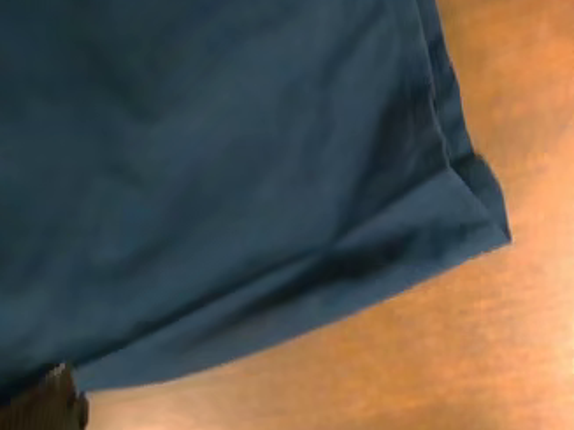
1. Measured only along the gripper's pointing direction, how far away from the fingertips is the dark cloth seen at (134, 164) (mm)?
roughly 197 mm
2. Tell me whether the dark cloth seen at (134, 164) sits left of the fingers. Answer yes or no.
yes
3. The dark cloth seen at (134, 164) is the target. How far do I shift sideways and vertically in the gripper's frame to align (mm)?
108 mm left / 39 mm down
